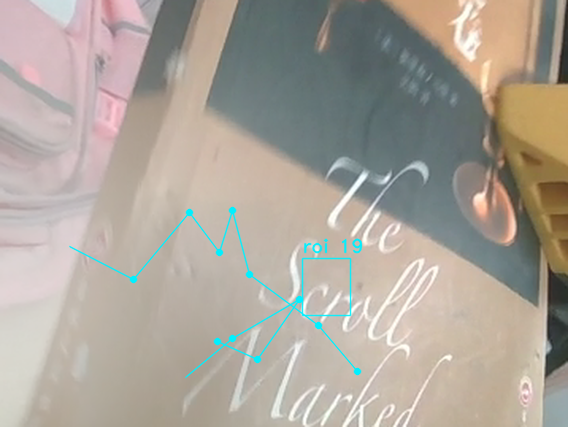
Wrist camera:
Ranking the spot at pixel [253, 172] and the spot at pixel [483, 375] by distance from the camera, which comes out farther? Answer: spot at pixel [483, 375]
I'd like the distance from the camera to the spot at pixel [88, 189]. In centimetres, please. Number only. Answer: 43.0
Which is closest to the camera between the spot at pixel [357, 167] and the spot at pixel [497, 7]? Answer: spot at pixel [357, 167]
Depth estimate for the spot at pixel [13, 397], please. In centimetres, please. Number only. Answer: 34.7
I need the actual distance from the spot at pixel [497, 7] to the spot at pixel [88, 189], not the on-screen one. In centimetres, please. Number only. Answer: 33.0
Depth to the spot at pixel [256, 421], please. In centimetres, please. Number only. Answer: 10.1
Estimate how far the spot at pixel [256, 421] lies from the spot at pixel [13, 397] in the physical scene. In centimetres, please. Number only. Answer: 29.4
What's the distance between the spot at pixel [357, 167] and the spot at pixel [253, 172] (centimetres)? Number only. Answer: 2.8
